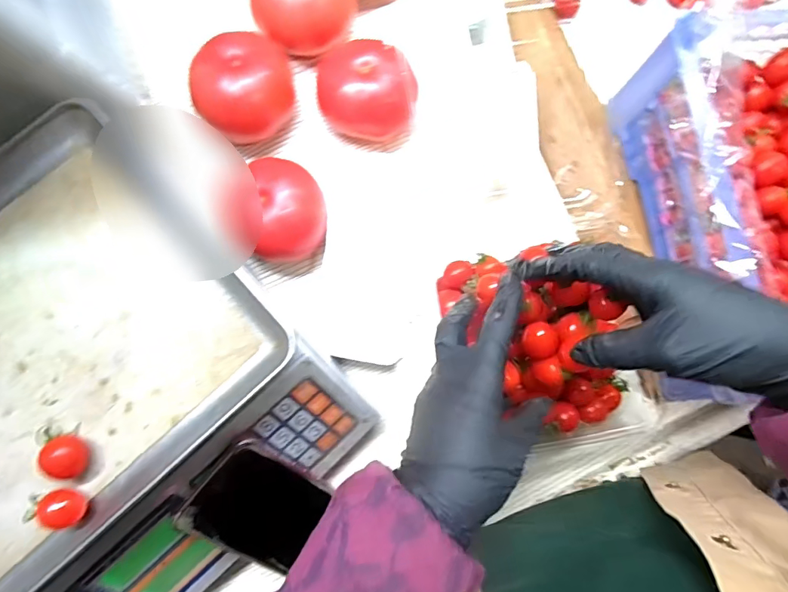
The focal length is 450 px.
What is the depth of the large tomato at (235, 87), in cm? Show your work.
Edges: (241, 31), (241, 144)
Real span ≈ 10.3 cm
Apparent span = 144 - 31 = 113 px
Distance from the camera = focal length · real span / apparent span = 450 · 10.3 / 113 = 41.0 cm
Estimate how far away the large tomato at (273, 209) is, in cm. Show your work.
Edges: (220, 209), (326, 209)
Real span ≈ 8.8 cm
Apparent span = 326 - 220 = 106 px
Distance from the camera = focal length · real span / apparent span = 450 · 8.8 / 106 = 37.4 cm
